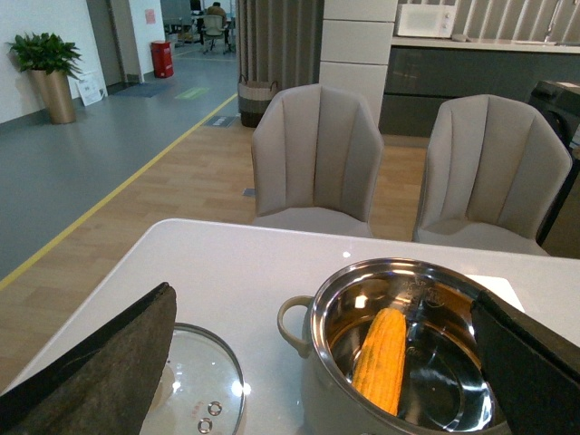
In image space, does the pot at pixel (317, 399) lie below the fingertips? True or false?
true
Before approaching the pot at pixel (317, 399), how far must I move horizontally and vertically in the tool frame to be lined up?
right: 0.020 metres; down: 0.261 metres
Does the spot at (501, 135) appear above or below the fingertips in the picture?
above
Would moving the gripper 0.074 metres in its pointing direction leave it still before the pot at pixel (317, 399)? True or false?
true
